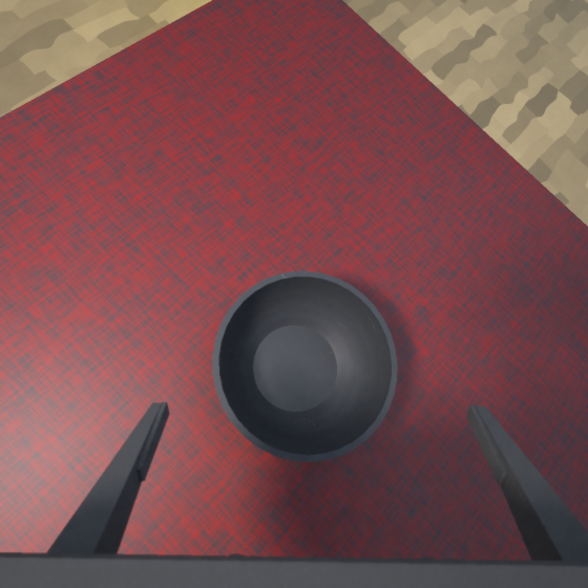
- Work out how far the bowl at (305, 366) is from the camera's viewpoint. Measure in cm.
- 22.5 centimeters.
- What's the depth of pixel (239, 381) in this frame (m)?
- 0.208 meters.
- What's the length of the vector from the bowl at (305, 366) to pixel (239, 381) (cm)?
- 3.8 centimeters.
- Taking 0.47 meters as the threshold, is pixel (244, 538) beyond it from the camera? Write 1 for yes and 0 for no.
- 0
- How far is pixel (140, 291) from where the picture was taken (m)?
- 0.223 meters.
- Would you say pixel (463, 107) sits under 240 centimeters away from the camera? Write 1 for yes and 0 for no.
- 1
